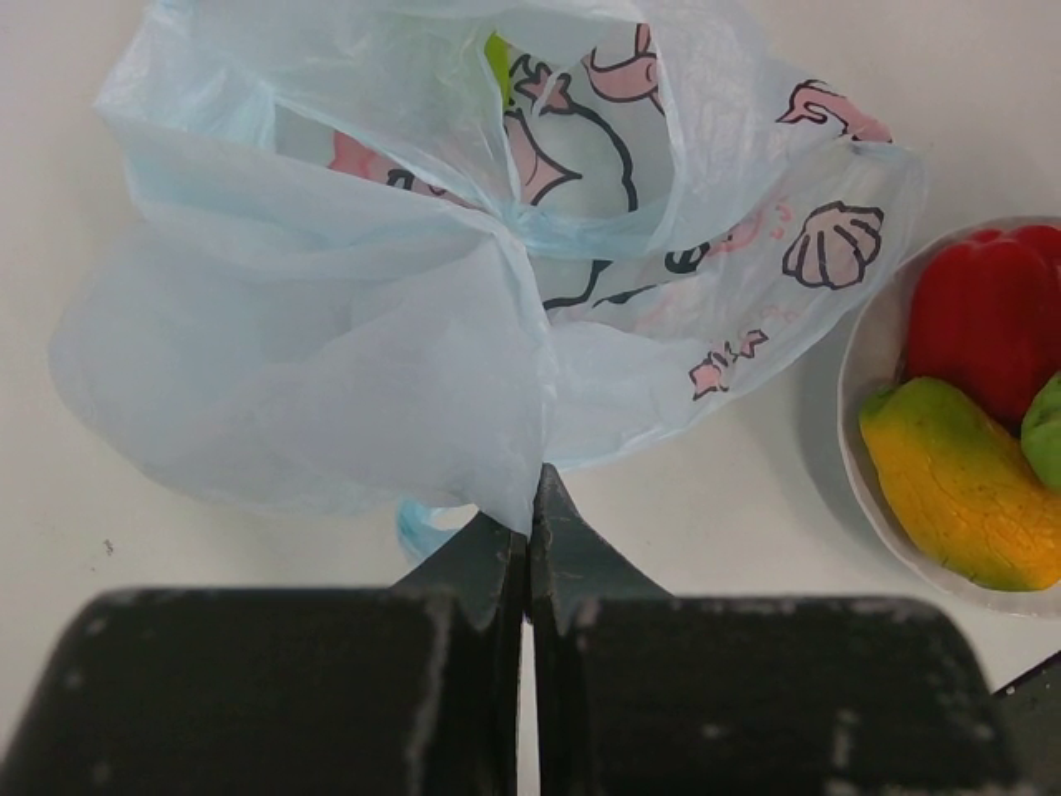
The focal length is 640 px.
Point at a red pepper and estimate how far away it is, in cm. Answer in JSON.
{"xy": [985, 314], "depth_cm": 29.2}
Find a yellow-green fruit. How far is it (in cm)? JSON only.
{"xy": [964, 490], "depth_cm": 27.6}
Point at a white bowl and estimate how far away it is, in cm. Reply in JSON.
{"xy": [871, 365], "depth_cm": 33.2}
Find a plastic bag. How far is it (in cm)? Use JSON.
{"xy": [249, 314], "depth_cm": 28.0}
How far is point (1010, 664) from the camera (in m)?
0.36
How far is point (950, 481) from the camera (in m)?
0.28
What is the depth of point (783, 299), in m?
0.29
